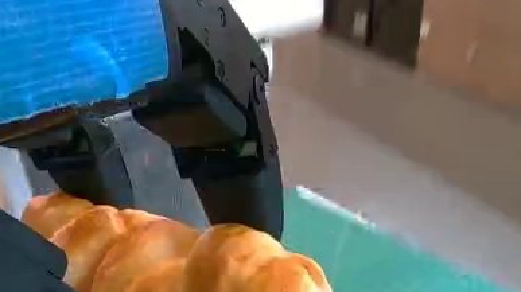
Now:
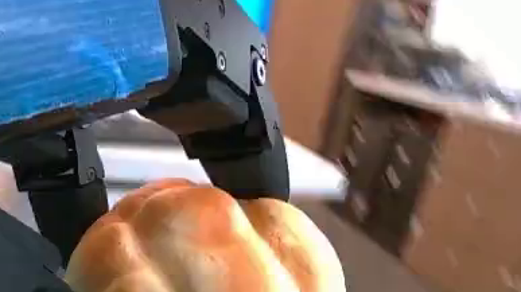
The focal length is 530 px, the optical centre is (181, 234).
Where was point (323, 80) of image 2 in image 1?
out of view
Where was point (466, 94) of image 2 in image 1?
out of view
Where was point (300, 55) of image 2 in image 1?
out of view
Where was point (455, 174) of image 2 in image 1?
out of view
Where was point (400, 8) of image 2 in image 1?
out of view
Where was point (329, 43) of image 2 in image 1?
out of view
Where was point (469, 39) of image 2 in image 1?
out of view
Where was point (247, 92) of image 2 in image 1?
on the gripper
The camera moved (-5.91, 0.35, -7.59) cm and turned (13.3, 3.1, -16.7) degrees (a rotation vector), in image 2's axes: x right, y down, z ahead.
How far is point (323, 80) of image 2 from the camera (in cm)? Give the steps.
In image 1: out of view, so can't triangulate
Depth by eye ≈ 317.4 cm
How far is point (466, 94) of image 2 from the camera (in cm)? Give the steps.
In image 1: out of view, so can't triangulate
Depth by eye ≈ 255.4 cm
